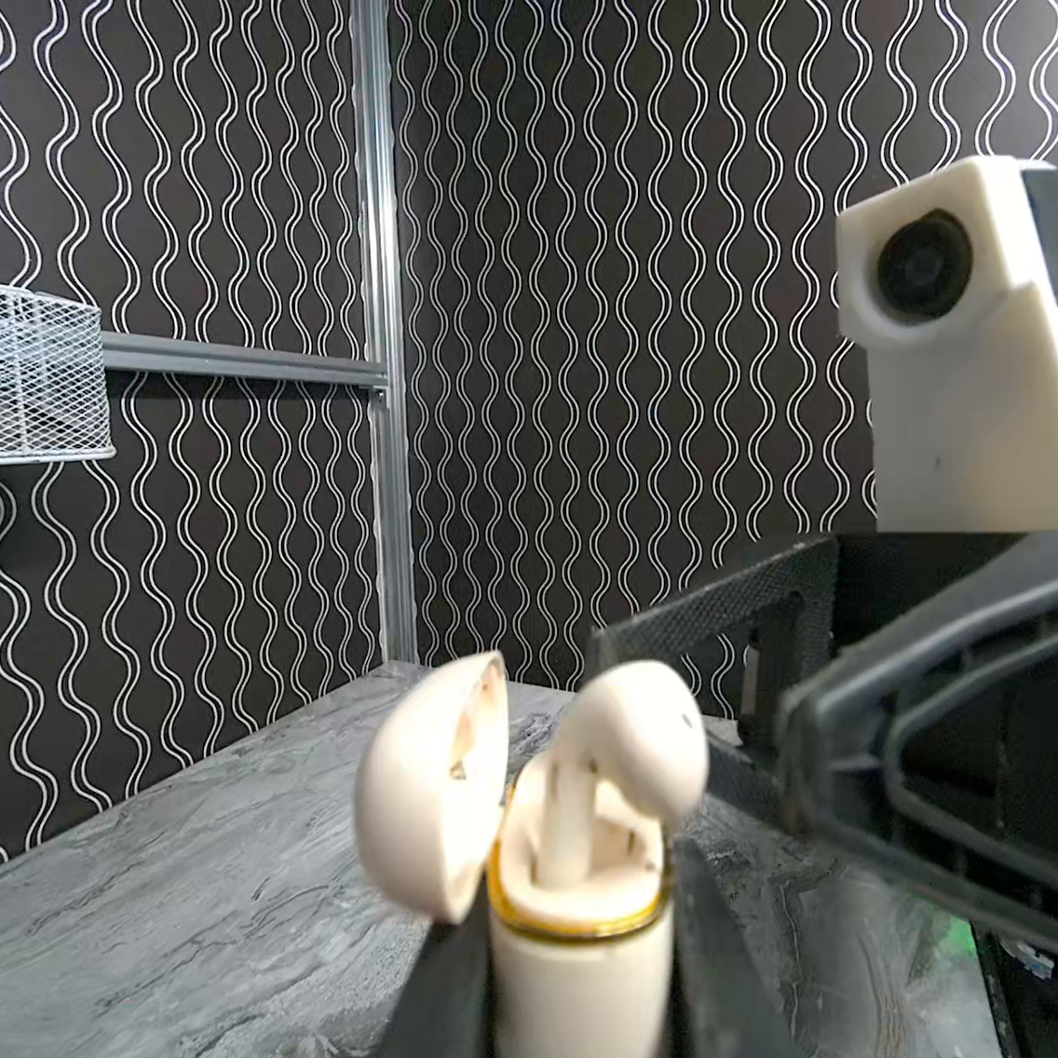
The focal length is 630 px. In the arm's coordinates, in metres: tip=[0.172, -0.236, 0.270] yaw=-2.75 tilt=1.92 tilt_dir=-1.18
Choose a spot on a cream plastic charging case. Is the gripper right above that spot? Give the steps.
Cream plastic charging case: pixel (436, 758)
Where the gripper would land: below the image
Gap right in the image ≈ -0.017 m
Gap up in the image ≈ -0.019 m, ignoring height (the point only appears above the landing spot because of the viewpoint)
Image right, in the arm's axes = (cos(yaw), sin(yaw)) = (cos(-2.75), sin(-2.75)) = (-0.924, -0.382)
Image up, in the arm's axes = (-sin(yaw), cos(yaw)) = (0.382, -0.924)
Move = gap right · image right + gap up · image up = -0.017 · (-0.924, -0.382) + (-0.019) · (0.382, -0.924) = (0.008, 0.024) m
New position = tip + move = (0.172, -0.236) + (0.008, 0.024) = (0.180, -0.212) m
Length of the move = √(0.008² + 0.024²) = 0.025 m
Lined up (within 0.02 m)? 0.025 ≥ 0.02, so no
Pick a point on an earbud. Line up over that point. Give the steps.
Earbud: pixel (629, 731)
Where the gripper would land: below the image
Gap right in the image ≈ 0.005 m
Gap up in the image ≈ -0.023 m, ignoring height (the point only appears above the landing spot because of the viewpoint)
Image right, in the arm's axes = (cos(yaw), sin(yaw)) = (cos(-2.75), sin(-2.75)) = (-0.924, -0.382)
Image up, in the arm's axes = (-sin(yaw), cos(yaw)) = (0.382, -0.924)
Move = gap right · image right + gap up · image up = 0.005 · (-0.924, -0.382) + (-0.023) · (0.382, -0.924) = (-0.013, 0.019) m
New position = tip + move = (0.172, -0.236) + (-0.013, 0.019) = (0.159, -0.217) m
Length of the move = √((-0.013)² + 0.019²) = 0.023 m
Lined up before moving (within 0.02 m)? 0.023 ≥ 0.02, so no
